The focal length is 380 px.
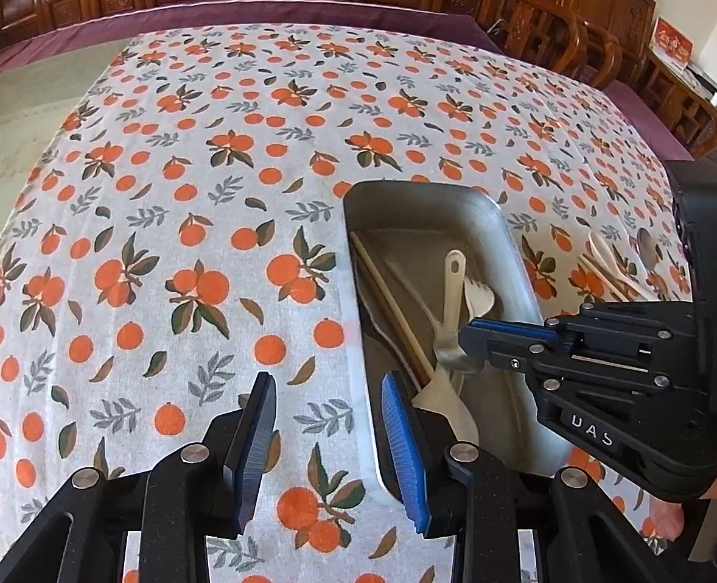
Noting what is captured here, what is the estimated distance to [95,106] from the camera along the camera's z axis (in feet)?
1.14

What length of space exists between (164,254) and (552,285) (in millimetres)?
330

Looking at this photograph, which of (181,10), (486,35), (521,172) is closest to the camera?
(521,172)

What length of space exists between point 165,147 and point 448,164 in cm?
29.0

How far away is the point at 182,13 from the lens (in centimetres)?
77.9

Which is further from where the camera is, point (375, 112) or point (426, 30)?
point (426, 30)

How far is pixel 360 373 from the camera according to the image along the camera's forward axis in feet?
0.62

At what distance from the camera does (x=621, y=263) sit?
34.7cm

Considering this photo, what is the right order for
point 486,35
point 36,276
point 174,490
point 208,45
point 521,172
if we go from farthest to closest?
point 486,35 > point 208,45 > point 521,172 > point 36,276 > point 174,490

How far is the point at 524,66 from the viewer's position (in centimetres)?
59.2

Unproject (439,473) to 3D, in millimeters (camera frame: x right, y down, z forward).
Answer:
(20, 42, 79)

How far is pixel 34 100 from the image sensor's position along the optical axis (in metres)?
0.35

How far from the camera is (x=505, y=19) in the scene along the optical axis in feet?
2.91

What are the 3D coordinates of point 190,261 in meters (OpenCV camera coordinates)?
(-0.125, -0.022, 0.261)

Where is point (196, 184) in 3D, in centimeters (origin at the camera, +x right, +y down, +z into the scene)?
(-14.2, -9.5, 29.9)

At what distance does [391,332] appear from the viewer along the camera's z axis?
0.833 ft

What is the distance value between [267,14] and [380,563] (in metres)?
1.14

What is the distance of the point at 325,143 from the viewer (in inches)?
13.82

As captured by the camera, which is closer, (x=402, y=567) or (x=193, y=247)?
(x=402, y=567)

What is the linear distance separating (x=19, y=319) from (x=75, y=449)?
122 millimetres

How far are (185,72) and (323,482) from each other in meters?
0.50

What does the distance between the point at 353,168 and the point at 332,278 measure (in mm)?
125
